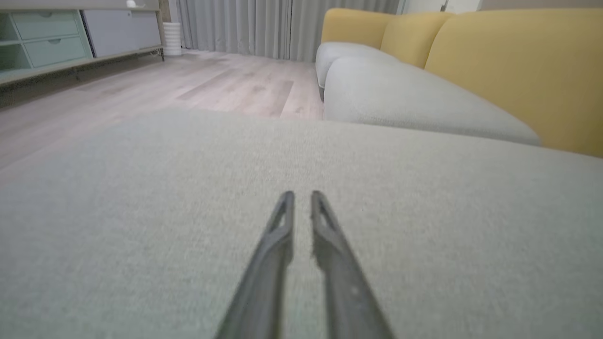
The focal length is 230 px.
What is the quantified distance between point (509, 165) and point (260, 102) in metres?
1.509

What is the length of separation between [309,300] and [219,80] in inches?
87.10

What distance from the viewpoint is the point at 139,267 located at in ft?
0.504

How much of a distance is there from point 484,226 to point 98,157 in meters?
0.412

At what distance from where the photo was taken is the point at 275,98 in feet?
5.612

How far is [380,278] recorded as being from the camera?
15.9 centimetres

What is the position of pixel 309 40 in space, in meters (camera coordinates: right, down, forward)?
(0.114, -1.948, 3.183)

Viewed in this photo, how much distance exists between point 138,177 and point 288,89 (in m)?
1.903

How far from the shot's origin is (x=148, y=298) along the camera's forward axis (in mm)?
139

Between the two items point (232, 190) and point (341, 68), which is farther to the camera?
point (341, 68)

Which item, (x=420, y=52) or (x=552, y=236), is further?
(x=420, y=52)

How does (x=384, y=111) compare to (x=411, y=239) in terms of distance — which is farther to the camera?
(x=384, y=111)

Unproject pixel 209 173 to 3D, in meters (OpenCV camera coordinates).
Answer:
(-0.094, -0.006, 0.237)

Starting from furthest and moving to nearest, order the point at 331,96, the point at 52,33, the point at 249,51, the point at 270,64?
the point at 249,51, the point at 270,64, the point at 52,33, the point at 331,96

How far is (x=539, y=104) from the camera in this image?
0.664 meters

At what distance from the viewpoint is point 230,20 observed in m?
3.117

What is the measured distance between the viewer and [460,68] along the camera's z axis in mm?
1082

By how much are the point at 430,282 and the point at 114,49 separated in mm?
2534

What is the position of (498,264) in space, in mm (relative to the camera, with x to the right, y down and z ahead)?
(153, 66, 173)

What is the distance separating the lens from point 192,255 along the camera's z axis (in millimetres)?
163

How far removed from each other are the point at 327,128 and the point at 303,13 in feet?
11.176

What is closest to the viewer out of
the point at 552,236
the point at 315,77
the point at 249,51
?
the point at 552,236

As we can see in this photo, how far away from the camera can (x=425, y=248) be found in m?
0.180
